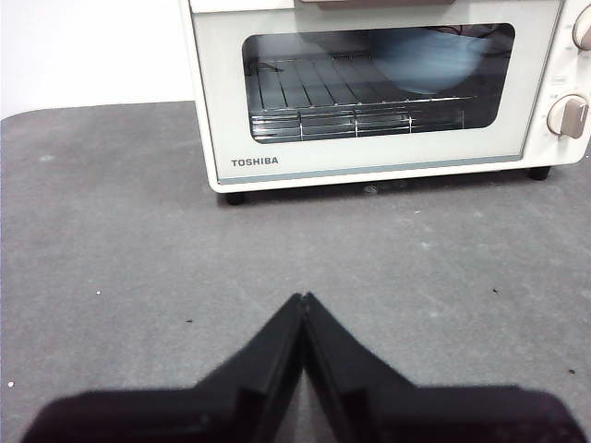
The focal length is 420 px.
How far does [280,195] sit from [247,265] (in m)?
0.114

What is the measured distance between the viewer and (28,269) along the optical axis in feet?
1.102

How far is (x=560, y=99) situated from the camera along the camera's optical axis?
1.206 feet

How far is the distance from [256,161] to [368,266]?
13.7 centimetres

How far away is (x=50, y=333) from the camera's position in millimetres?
278

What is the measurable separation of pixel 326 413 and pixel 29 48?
2.428 feet

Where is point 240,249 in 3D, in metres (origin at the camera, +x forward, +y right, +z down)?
(0.350, -0.052, 0.023)

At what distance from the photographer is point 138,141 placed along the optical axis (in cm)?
55.1

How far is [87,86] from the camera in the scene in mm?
665

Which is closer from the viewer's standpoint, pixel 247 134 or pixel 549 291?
pixel 549 291

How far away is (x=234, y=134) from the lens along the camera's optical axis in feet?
1.177

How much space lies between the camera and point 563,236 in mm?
355

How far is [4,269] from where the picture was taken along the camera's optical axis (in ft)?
1.105

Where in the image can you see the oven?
[369, 92]

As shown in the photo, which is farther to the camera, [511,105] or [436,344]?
[511,105]

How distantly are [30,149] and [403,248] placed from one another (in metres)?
0.488

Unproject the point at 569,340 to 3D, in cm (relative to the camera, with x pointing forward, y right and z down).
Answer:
(26.3, 16.7, 7.4)
